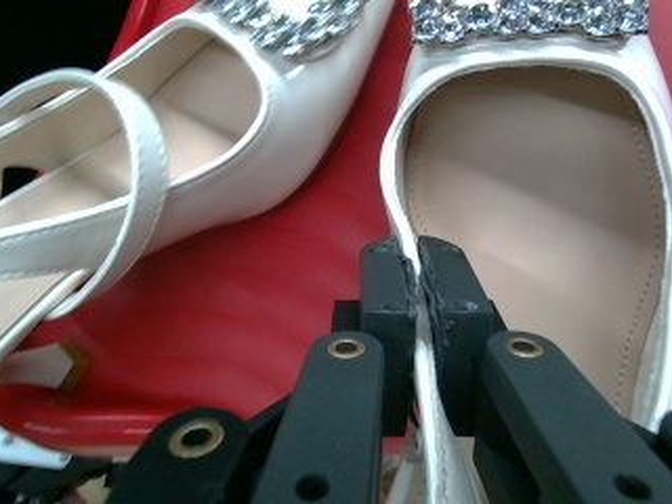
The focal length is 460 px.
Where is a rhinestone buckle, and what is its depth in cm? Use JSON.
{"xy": [448, 22], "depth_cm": 12.9}
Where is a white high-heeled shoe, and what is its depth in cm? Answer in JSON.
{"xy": [232, 89], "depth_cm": 16.9}
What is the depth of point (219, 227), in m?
0.178
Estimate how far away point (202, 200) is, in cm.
13.8
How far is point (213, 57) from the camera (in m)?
0.170
